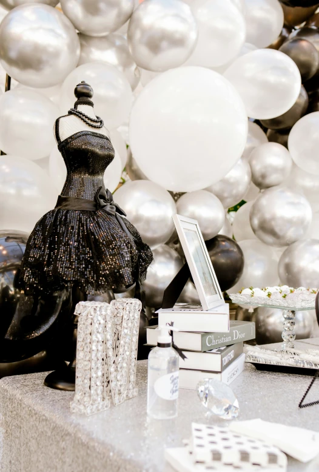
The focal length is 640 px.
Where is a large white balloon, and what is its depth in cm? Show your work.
Location: (188, 128)
Opposite edges: (167, 188), (207, 69)
Apparent size = √((207 - 167)² + (188 - 69)²) = 126 px
Actual size ≈ 35.9 cm
Depth = focal length × actual size / apparent size = 640 × 35.9 / 126 = 182.3 cm
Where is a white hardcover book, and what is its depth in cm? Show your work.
Location: (221, 376)
Opposite edges: (179, 381), (244, 367)
Apparent size = √((244 - 179)² + (381 - 367)²) = 66 px
Actual size ≈ 14.4 cm
Depth = focal length × actual size / apparent size = 640 × 14.4 / 66 = 139.6 cm
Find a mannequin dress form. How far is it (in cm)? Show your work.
Location: (83, 225)
Opposite edges: (73, 387), (90, 87)
Apparent size = √((90 - 73)² + (387 - 87)²) = 300 px
Actual size ≈ 65.8 cm
Depth = focal length × actual size / apparent size = 640 × 65.8 / 300 = 140.4 cm
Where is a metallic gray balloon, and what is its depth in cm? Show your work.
Location: (148, 210)
Opposite edges: (128, 182), (167, 239)
Apparent size = √((167 - 128)² + (239 - 182)²) = 69 px
Actual size ≈ 20.8 cm
Depth = focal length × actual size / apparent size = 640 × 20.8 / 69 = 192.9 cm
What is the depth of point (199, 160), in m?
1.84
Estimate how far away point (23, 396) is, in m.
1.32
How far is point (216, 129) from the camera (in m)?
1.81
